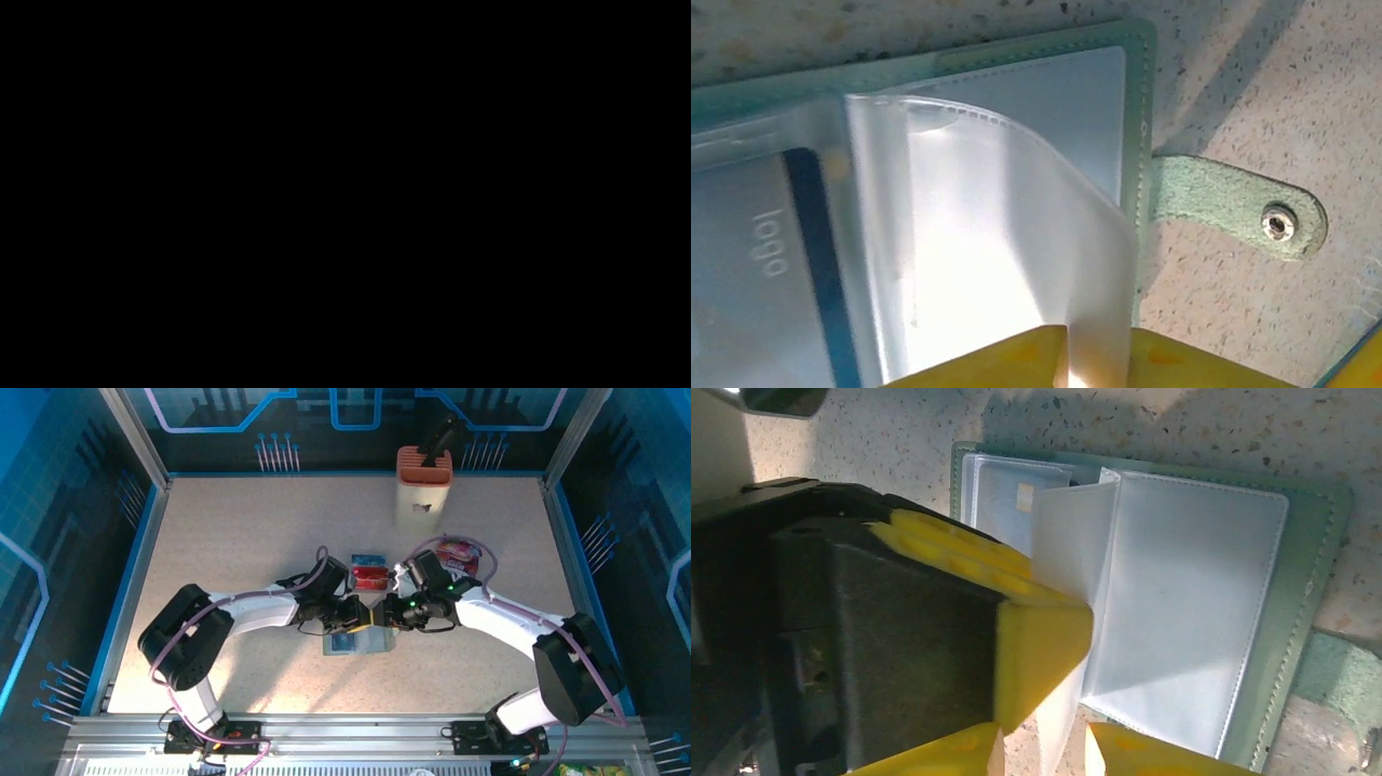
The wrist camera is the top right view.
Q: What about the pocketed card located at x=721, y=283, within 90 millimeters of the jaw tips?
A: yep
